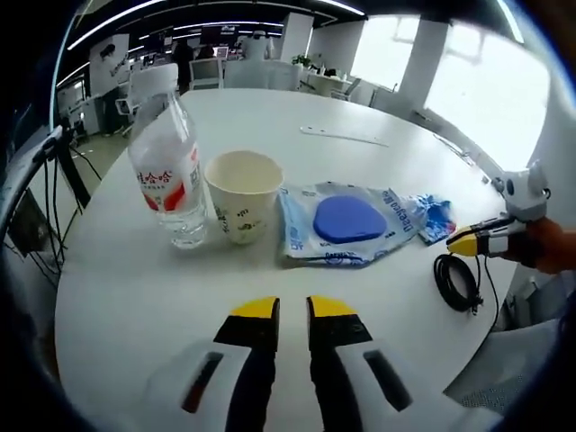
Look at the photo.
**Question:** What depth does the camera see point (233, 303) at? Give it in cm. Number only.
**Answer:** 15.7

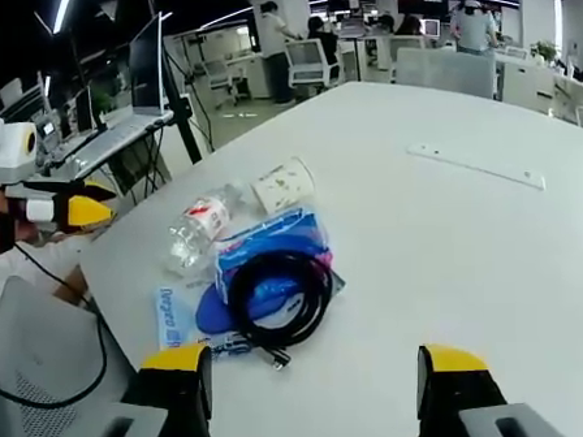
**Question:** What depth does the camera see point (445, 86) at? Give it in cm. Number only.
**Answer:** 91.6

